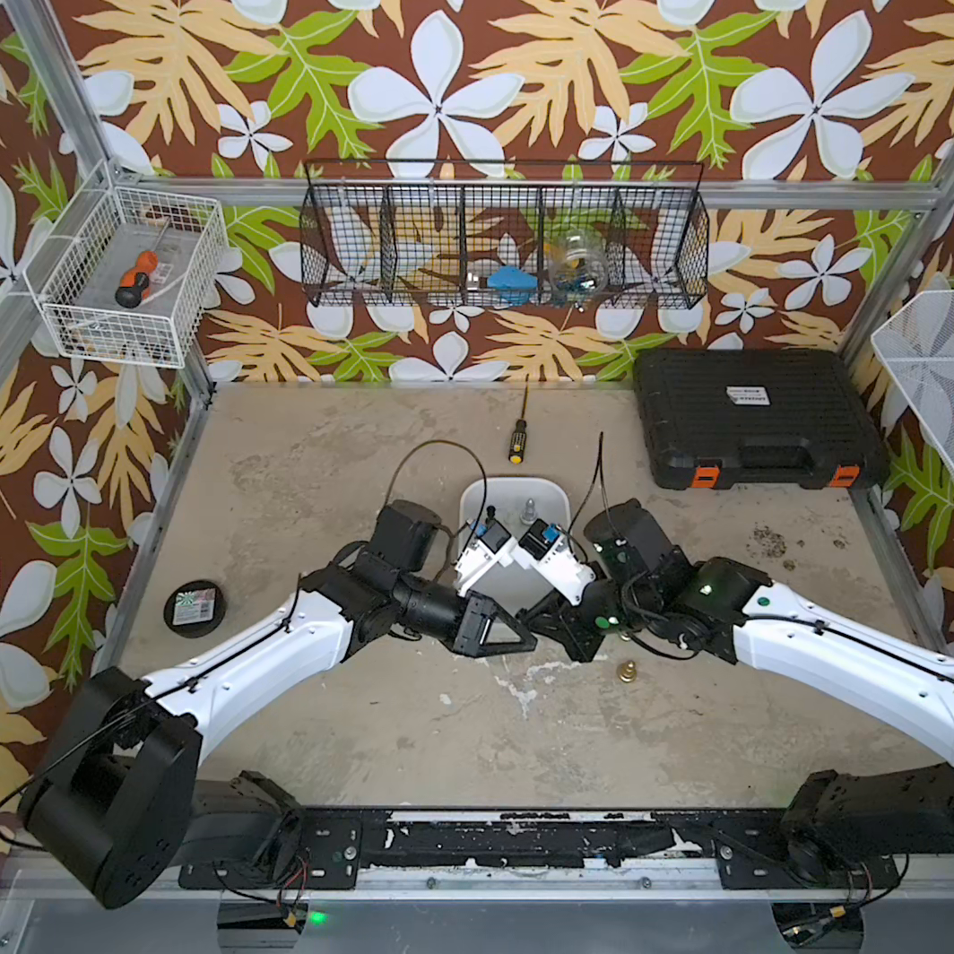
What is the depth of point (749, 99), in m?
0.87
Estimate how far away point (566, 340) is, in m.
1.20
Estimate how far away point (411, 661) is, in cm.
90.9
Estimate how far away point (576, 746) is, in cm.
83.7
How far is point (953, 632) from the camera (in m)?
0.96
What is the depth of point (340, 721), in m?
0.85
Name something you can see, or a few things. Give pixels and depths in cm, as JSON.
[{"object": "blue object in basket", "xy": [515, 284], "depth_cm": 96.3}, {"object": "red black screwdriver", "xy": [133, 286], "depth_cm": 80.6}, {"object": "white wire basket", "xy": [115, 216], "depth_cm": 92.6}, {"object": "black tool case", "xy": [728, 419], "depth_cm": 111.1}, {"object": "black wire basket", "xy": [405, 233], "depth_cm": 99.7}, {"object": "clear bottle in basket", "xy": [584, 247], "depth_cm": 93.5}]
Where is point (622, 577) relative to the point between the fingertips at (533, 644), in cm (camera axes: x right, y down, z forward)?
7.8, -9.5, -10.7
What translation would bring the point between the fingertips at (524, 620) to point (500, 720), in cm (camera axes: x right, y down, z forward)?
-2.7, 14.9, 7.6
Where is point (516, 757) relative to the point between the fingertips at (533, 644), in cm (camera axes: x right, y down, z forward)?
-1.5, 16.8, 8.7
